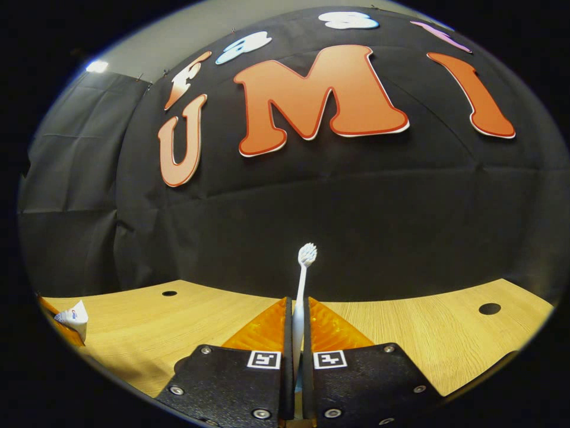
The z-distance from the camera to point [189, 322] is 28.3 centimetres.
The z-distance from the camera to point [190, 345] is 20.5 centimetres.
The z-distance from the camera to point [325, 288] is 36.3 centimetres.
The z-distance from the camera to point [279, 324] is 9.8 centimetres.
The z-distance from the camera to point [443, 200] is 23.8 centimetres.
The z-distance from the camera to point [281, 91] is 31.3 centimetres.
